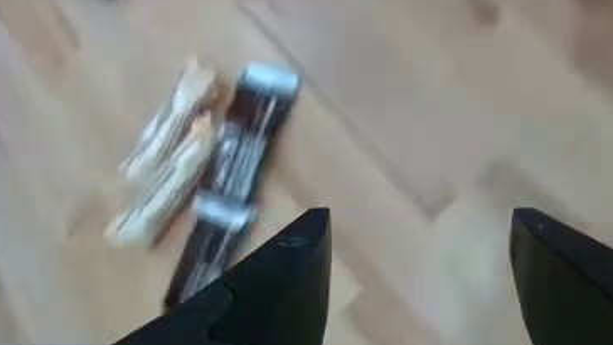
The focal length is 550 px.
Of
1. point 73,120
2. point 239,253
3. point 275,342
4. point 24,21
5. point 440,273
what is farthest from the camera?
point 24,21

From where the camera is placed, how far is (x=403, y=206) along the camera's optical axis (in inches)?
9.52

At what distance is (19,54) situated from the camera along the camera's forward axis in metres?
0.388

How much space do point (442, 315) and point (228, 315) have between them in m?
0.179

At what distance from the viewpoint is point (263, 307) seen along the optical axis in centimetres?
6.8

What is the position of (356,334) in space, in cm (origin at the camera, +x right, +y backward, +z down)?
(2.3, -24.5, 7.1)

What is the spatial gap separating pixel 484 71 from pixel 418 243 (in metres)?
0.081

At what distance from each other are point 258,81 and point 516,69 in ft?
0.415

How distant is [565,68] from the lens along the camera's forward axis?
0.214 meters

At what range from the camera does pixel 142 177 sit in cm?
30.0

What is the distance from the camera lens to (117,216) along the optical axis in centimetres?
32.3

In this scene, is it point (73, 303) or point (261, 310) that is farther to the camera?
point (73, 303)

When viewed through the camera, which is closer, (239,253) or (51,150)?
(239,253)

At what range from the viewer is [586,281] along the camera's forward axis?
0.240 feet

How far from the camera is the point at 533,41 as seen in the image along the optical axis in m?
0.222

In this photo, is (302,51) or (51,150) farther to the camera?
(51,150)

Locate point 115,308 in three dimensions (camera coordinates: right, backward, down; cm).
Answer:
(-10.1, -31.5, 7.3)

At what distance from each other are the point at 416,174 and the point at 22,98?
274 mm

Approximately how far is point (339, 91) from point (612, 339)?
208 mm

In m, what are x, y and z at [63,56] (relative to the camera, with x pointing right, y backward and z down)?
(-0.152, -0.366, -0.074)

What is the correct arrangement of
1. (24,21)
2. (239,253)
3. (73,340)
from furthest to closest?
(24,21)
(73,340)
(239,253)

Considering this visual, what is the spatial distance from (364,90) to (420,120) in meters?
0.032

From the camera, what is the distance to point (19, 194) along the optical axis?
366 mm
